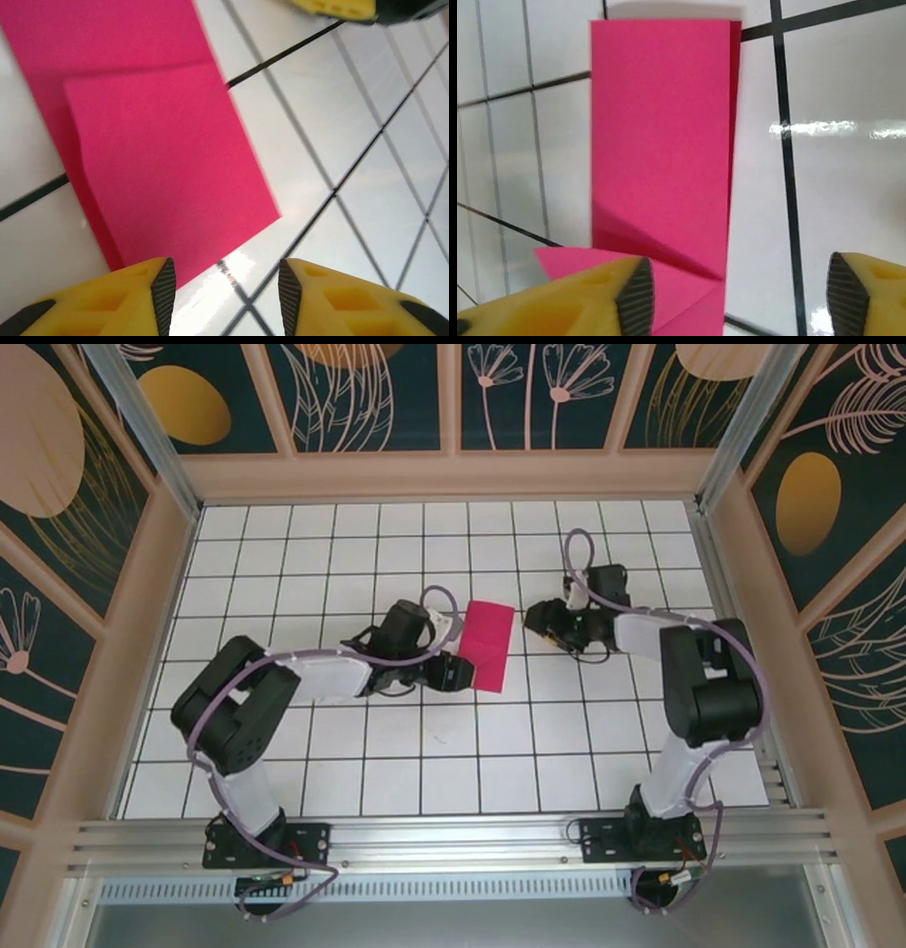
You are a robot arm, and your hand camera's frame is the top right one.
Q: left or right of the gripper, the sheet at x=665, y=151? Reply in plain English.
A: Relative to the end effector, the sheet at x=665, y=151 falls on the left.
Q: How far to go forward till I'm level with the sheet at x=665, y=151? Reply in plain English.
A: Depth-wise, along the approach, the sheet at x=665, y=151 lies in front of the fingers by 7.8 cm.
